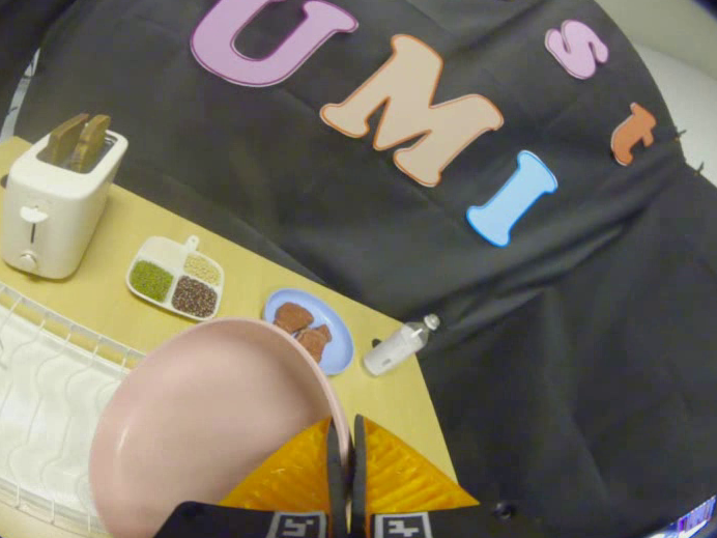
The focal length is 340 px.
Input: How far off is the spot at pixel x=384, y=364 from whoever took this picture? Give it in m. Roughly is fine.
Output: 0.65 m or so.
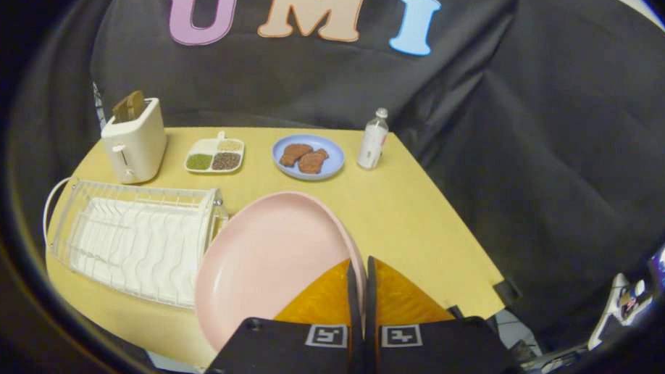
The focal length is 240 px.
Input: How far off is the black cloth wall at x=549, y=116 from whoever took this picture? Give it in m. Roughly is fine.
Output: 0.56 m or so.
